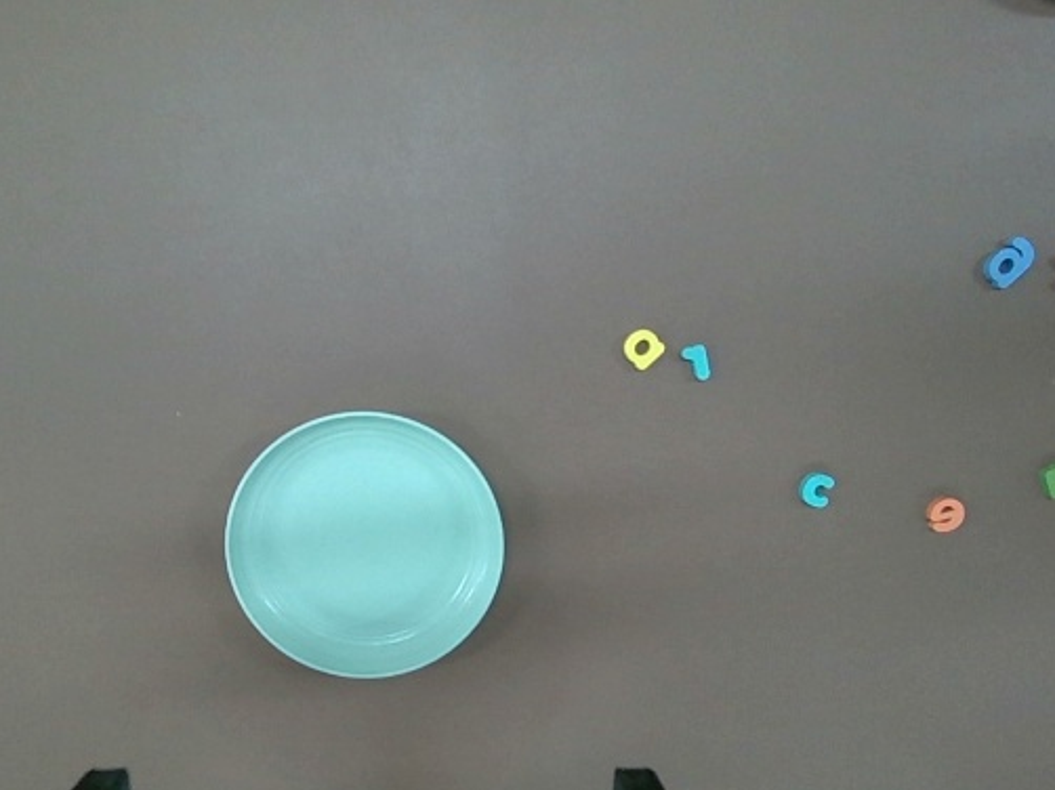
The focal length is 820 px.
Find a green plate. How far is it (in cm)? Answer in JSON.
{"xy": [366, 532], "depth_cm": 59.8}
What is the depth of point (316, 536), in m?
0.598
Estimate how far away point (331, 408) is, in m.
0.582
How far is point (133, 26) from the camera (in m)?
0.528
